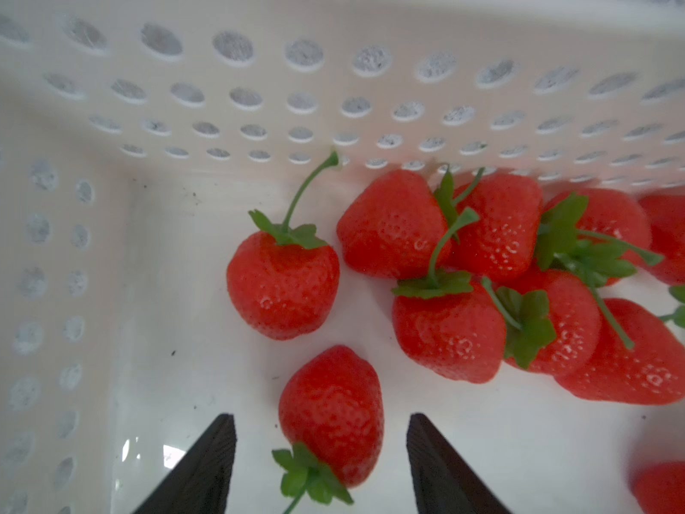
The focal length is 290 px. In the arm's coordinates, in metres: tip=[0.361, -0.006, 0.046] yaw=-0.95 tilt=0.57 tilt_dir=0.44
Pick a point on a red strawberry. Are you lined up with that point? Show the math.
Red strawberry: at (650, 375)
Spot straight below the gripper: (322, 424)
Gap right in the picture ≈ 0.118 m
Gap up in the picture ≈ 0.012 m
Picture right, in the arm's axes = (cos(yaw), sin(yaw)) = (cos(-0.95), sin(-0.95)) = (0.582, -0.813)
Picture up, in the arm's axes = (-sin(yaw), cos(yaw)) = (0.813, 0.582)
Move = gap right * picture right + gap up * picture up = 0.118 * (0.582, -0.813) + 0.012 * (0.813, 0.582) = (0.078, -0.089) m
Target = tip + move = (0.361, -0.006) + (0.078, -0.089) = (0.439, -0.095) m
Distance to move = sqrt(0.078^2 + (-0.089)^2) = 0.118 m
Lined up (within 0.02 m)? 0.118 >= 0.02, so no
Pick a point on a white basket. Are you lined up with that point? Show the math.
White basket: at (587, 91)
Spot straight below the gripper: (322, 424)
Gap right in the picture ≈ 0.064 m
Gap up in the picture ≈ 0.087 m
Picture right, in the arm's axes = (cos(yaw), sin(yaw)) = (cos(-0.95), sin(-0.95)) = (0.582, -0.813)
Picture up, in the arm's axes = (-sin(yaw), cos(yaw)) = (0.813, 0.582)
Move = gap right * picture right + gap up * picture up = 0.064 * (0.582, -0.813) + 0.087 * (0.813, 0.582) = (0.108, -0.001) m
Target = tip + move = (0.361, -0.006) + (0.108, -0.001) = (0.469, -0.007) m
Distance to move = sqrt(0.108^2 + (-0.001)^2) = 0.108 m
Lined up (within 0.02 m)? 0.108 >= 0.02, so no
